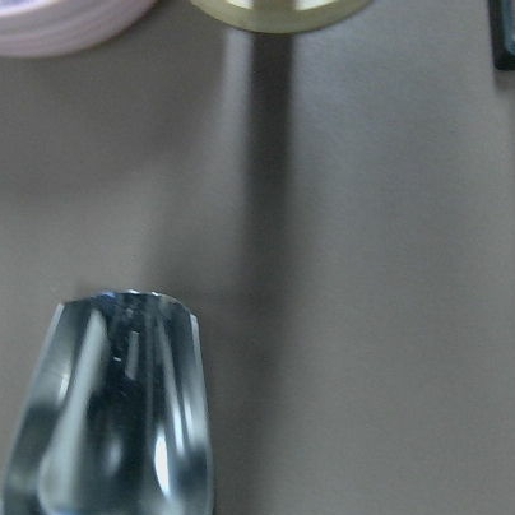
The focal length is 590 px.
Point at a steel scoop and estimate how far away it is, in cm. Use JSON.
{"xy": [105, 497], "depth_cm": 28.8}
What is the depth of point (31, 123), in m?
0.337
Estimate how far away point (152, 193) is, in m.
0.327
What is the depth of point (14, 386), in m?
0.322
